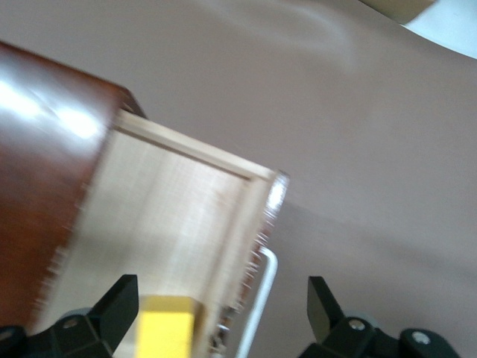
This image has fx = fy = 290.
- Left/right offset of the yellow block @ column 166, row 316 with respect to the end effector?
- 6.8 cm to the left
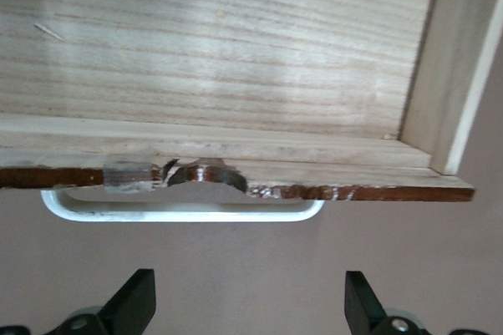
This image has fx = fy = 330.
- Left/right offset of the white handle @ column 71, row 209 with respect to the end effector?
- 10.3 cm to the left
